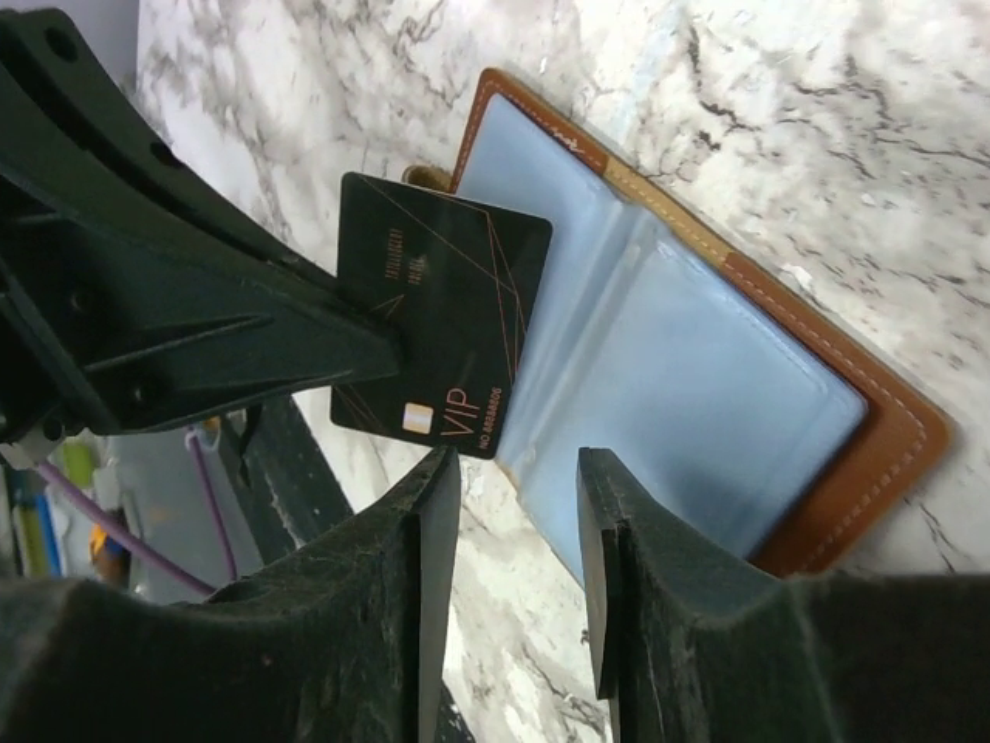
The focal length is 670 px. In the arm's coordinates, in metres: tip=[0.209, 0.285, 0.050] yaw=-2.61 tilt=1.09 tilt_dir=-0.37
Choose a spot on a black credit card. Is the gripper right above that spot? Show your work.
Black credit card: at (440, 318)
Spot straight below the gripper: (627, 437)
Error right in the picture ≈ -0.047 m
Error up in the picture ≈ 0.030 m
Picture right, in the arm's axes = (cos(yaw), sin(yaw)) = (cos(-2.61), sin(-2.61)) = (-0.862, -0.507)
Picture up, in the arm's axes = (-sin(yaw), cos(yaw)) = (0.507, -0.862)
Move = error right × picture right + error up × picture up = -0.047 × (-0.862, -0.507) + 0.030 × (0.507, -0.862) = (0.056, -0.002) m
Goal = tip + move = (0.209, 0.285) + (0.056, -0.002) = (0.265, 0.283) m
Length of the move = √(0.056² + (-0.002)²) = 0.056 m
Lined up (within 0.02 m)? 0.056 ≥ 0.02, so no
